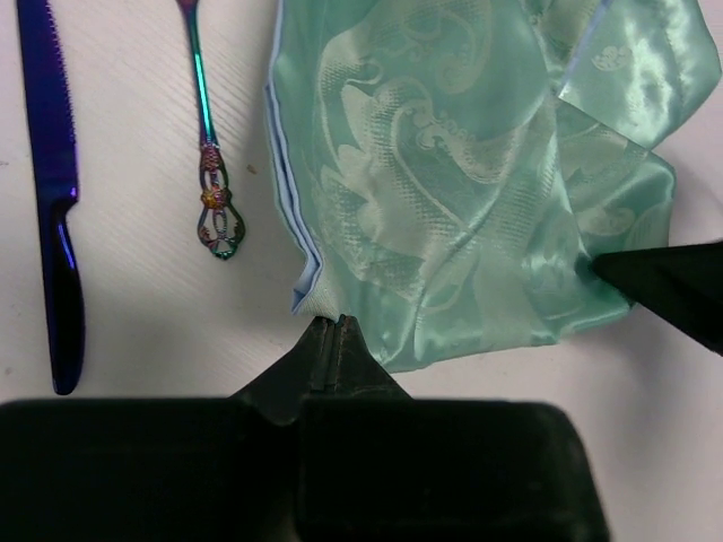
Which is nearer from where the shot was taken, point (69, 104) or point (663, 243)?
point (69, 104)

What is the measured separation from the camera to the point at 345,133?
0.239 m

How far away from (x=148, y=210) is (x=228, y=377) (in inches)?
4.13

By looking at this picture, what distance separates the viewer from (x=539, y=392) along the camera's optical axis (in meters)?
0.334

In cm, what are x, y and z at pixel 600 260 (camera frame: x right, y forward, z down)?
(15.6, 27.7, -0.9)

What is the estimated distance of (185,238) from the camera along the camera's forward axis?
245 millimetres

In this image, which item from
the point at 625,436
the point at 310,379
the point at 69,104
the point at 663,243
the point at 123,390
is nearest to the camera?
the point at 310,379

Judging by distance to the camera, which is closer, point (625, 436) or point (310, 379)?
point (310, 379)

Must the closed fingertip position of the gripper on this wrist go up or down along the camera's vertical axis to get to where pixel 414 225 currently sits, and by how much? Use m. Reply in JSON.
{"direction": "up", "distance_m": 0.044}

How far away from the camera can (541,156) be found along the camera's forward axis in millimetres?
259

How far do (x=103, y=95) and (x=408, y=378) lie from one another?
242 mm

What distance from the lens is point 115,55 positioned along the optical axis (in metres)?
0.223

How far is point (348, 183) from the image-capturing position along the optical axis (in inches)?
9.38

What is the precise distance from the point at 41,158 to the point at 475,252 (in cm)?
23.1

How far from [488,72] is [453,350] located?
158 millimetres

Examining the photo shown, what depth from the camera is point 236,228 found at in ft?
0.825

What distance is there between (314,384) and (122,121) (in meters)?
0.206

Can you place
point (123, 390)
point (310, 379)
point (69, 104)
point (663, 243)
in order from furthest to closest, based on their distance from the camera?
point (663, 243) > point (123, 390) > point (69, 104) > point (310, 379)

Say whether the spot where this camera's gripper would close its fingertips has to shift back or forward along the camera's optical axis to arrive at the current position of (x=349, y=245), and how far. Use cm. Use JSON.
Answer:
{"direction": "forward", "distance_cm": 8.5}

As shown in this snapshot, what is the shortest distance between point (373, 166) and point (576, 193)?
134 mm

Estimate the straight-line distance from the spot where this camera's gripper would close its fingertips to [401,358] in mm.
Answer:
103

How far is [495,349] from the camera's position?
0.920 ft

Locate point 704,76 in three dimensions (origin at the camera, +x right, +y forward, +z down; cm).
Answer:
(21.7, 27.2, -12.3)

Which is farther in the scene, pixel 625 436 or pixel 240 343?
pixel 625 436

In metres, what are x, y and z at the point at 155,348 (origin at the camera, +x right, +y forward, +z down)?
(-0.111, 0.247, 0.041)

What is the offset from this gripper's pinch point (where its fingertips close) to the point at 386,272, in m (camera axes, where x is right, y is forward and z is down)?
(0.023, 0.087, -0.018)

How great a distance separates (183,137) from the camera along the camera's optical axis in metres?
0.237
